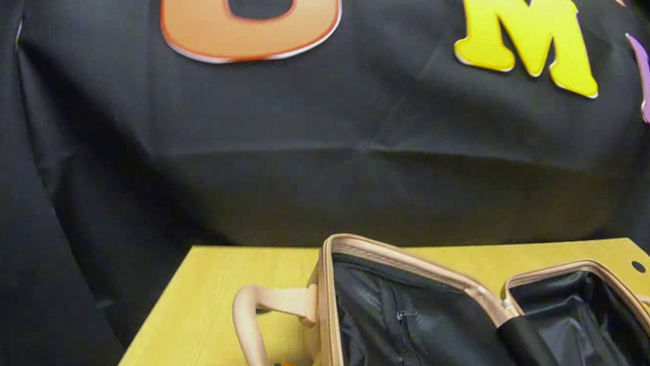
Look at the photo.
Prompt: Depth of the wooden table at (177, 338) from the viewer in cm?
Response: 25.2

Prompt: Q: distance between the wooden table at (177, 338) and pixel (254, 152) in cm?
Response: 27.7

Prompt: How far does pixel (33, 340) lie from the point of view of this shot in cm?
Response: 25.4

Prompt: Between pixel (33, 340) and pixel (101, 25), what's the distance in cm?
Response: 57.5

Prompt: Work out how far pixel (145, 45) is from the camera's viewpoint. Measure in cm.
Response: 34.8

